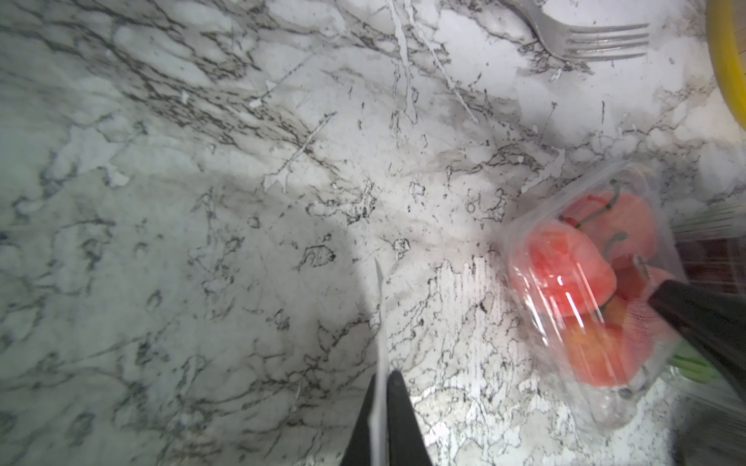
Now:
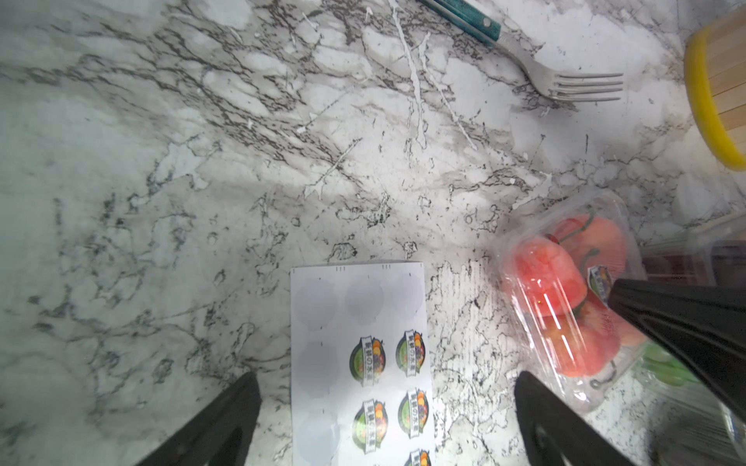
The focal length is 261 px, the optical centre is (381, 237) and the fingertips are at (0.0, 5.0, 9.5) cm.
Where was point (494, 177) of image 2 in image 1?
[499, 155]
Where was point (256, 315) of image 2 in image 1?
[206, 346]
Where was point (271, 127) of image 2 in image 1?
[214, 101]
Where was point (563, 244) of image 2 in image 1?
[584, 228]
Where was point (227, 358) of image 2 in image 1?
[170, 403]
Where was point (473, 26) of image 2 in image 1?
out of view
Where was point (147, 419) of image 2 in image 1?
out of view
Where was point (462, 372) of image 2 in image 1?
[468, 389]
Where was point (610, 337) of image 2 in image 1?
[643, 339]
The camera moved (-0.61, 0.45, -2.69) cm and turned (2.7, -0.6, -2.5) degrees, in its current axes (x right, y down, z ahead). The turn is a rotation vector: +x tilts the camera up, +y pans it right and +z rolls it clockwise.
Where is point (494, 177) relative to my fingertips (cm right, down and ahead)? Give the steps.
Same point in image 1: (499, 155)
Lens distortion: small
Without the rotation = (499, 155) rotated by (-2.7, 0.6, 2.5) degrees = (504, 173)
Shift in x = 504 − 494 = 10 px
Pixels from centre = 504 − 381 = 123 px
Depth = (focal length × move right − pixels from centre × move ahead) ÷ shift = (261 × (-0.61) − 123 × (-2.69)) ÷ 10 = (-159.21 − (-330.87)) ÷ 10 = 171.66 ÷ 10 = 17.2 cm
Right of the camera ≈ 7.5 cm
Down from the camera ≈ -3.7 cm
Offset = (right, down, depth) − fingertips = (7.5, -3.7, 17.2) − (0.0, 5.0, 9.5) = (7.5, -8.7, 7.7) cm
Between the fingers? no
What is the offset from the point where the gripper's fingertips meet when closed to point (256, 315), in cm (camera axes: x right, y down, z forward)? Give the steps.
Same point in image 1: (206, 346)
Lens distortion: small
Without the rotation = (206, 346) rotated by (-2.7, 0.6, 2.5) degrees = (202, 352)
Shift in x = 202 − 256 = -54 px
Pixels from centre = 202 − 381 = -179 px
Depth = (focal length × move right − pixels from centre × move ahead) ÷ shift = (261 × (-0.61) − (-179) × (-2.69)) ÷ (-54) = (-159.21 − 481.51) ÷ (-54) = -640.72 ÷ (-54) = 11.9 cm
Right of the camera ≈ -5.7 cm
Down from the camera ≈ 3.4 cm
Offset = (right, down, depth) − fingertips = (-5.7, 3.4, 11.9) − (0.0, 5.0, 9.5) = (-5.7, -1.6, 2.4) cm
Between the fingers? no
